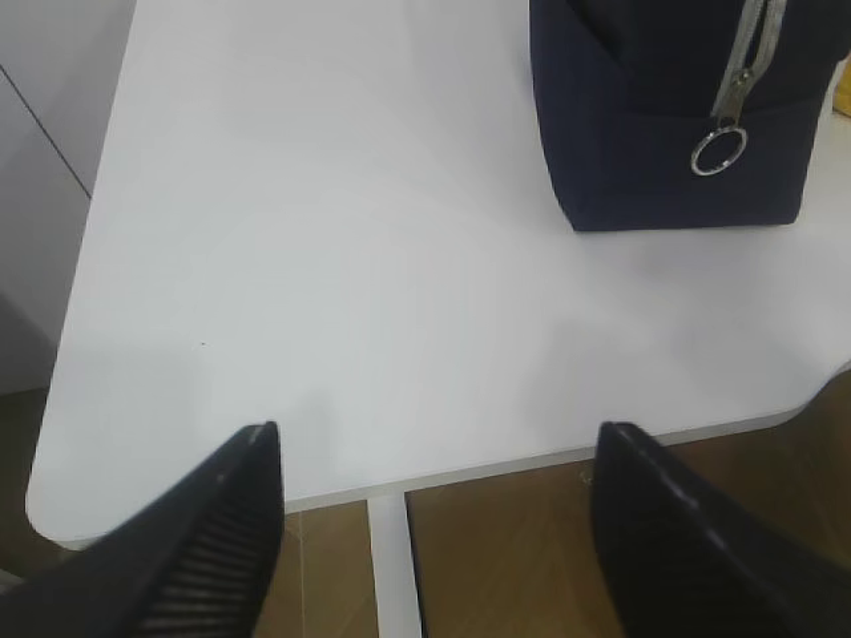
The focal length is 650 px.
How much should the claw move across and up or down to aim at the white table leg near column 395, row 573?
(A) 20 mm left and 195 mm up
(B) 20 mm left and 195 mm down
B
Gripper-frame vertical error to the lunch bag near column 678, row 112?
(A) 42 mm down
(B) 42 mm up
B
if the hand moves 100 mm straight ahead, does it still fall short of the white table leg near column 395, row 573
(A) Yes
(B) No
A
Estimate the left/right move needed to align the gripper with the lunch bag near column 678, row 112.
(A) 117 mm left
(B) 117 mm right
B
For this image, determine the depth of the lunch bag near column 678, row 112.
(A) 172 mm
(B) 316 mm
(C) 578 mm
(D) 1060 mm
B
